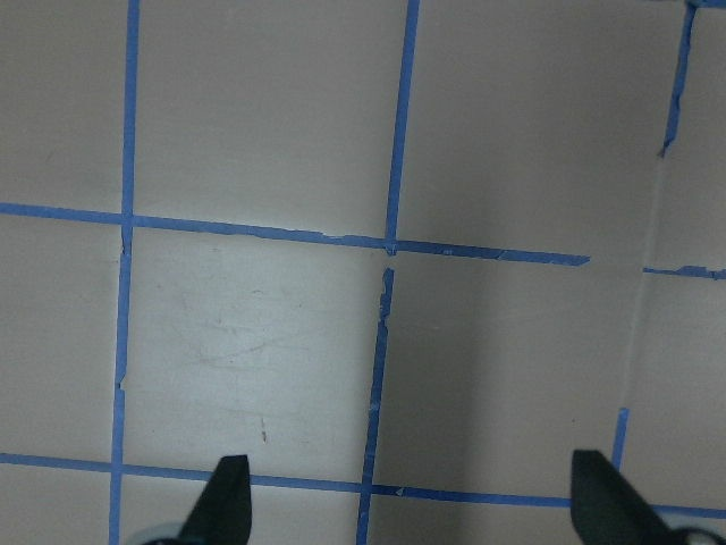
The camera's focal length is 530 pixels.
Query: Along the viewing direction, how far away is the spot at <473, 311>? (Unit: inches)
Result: Roughly 19.2 inches
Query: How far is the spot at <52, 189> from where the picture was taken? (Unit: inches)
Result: Roughly 18.3 inches
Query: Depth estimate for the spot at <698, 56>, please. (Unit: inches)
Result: Roughly 18.0 inches
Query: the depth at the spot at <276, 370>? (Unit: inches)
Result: Roughly 19.3 inches
